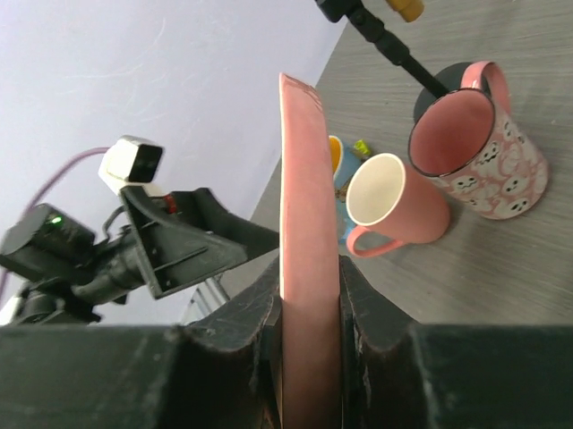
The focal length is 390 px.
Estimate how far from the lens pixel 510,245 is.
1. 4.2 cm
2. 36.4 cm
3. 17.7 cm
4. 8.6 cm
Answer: 2.
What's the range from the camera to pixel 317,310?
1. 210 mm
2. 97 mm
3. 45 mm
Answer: 2.
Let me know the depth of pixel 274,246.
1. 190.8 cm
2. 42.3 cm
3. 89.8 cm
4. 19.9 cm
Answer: 2.
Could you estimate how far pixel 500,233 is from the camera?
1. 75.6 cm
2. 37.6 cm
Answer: 2.
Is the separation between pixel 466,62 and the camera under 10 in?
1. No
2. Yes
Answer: 1.
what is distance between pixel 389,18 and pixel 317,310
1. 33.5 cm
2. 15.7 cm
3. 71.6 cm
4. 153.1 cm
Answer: 3.
